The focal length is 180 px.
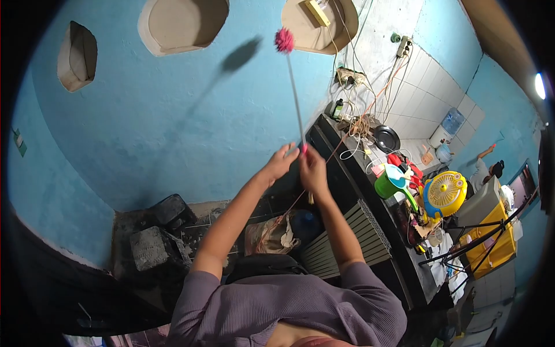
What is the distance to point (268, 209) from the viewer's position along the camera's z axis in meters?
1.654

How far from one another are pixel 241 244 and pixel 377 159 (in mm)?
1222

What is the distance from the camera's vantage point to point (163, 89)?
2.231 ft

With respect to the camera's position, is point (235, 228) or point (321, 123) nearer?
point (235, 228)

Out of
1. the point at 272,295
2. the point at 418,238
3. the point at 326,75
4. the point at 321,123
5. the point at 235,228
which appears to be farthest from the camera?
the point at 321,123

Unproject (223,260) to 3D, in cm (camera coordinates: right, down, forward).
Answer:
(-13.4, 21.0, 36.0)

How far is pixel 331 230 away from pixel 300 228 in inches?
35.38

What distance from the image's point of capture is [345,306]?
0.176 metres

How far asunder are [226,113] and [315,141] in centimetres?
61.1

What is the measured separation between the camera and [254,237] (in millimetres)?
1255

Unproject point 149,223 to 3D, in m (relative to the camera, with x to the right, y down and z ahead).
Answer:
(-1.226, 0.499, 1.271)

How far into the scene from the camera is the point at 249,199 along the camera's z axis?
0.401 m

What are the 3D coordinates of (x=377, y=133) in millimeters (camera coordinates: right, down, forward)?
(630, -239, 1039)

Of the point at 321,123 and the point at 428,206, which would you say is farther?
the point at 321,123

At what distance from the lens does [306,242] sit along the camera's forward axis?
4.240 ft

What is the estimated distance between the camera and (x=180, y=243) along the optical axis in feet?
3.834

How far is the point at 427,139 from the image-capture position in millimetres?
1899

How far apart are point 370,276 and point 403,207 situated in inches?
21.52

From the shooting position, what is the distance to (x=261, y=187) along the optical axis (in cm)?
41.8

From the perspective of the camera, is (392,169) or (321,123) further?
(321,123)

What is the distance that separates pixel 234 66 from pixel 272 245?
3.730 ft

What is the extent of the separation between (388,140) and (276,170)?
0.962 meters

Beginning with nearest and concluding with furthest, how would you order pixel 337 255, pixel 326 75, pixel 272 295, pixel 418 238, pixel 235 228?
pixel 272 295
pixel 235 228
pixel 337 255
pixel 418 238
pixel 326 75
